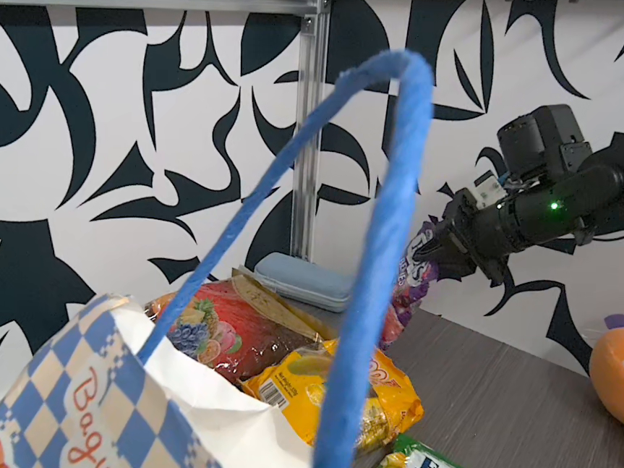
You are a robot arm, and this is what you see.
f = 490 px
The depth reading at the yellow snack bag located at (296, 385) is 52.0 cm.
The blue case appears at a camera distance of 77.7 cm.
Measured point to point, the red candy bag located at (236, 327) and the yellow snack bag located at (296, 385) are 12.0 cm apart.
